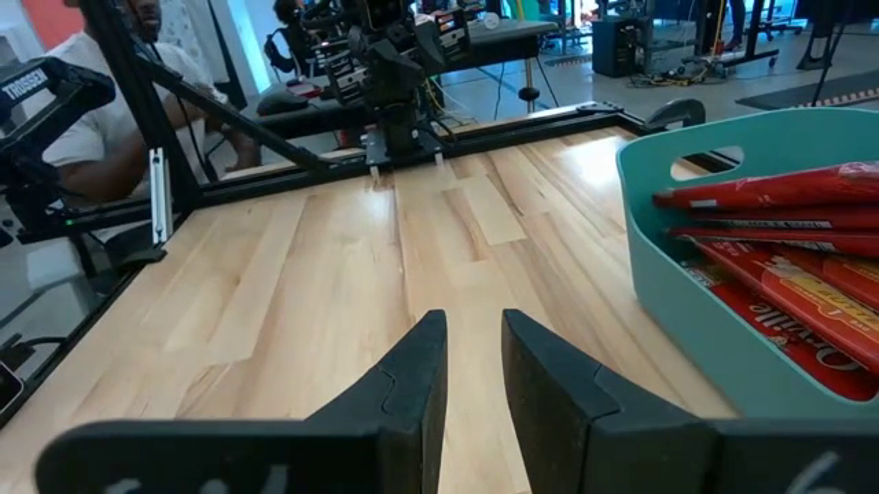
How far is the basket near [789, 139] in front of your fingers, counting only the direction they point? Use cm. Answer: 25.4 centimetres
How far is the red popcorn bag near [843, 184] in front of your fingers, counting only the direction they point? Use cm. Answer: 12.8 centimetres
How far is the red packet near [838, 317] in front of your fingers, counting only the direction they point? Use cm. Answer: 9.2 centimetres
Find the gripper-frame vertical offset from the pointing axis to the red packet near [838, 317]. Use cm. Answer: Down by 5.0 centimetres
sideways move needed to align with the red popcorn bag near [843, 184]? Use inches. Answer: Right by 7.8 inches
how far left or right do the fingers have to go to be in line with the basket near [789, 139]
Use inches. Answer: Right by 10.3 inches
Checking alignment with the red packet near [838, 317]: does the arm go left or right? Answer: Right
